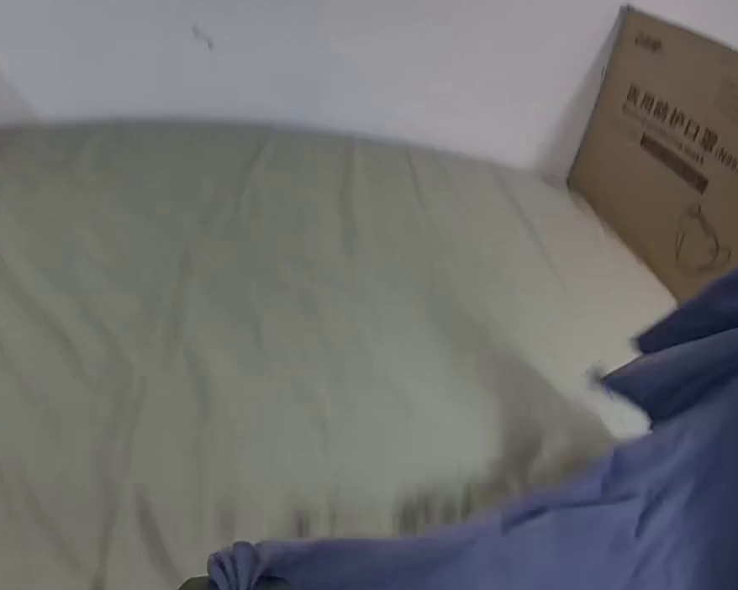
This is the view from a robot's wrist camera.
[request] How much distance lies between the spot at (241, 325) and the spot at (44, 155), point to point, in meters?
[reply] 0.546
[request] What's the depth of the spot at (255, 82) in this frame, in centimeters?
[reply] 90.7
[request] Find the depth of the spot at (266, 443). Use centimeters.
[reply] 34.0
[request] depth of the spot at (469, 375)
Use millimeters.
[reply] 470
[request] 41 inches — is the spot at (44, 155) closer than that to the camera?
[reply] yes
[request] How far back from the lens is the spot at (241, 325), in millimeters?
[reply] 434
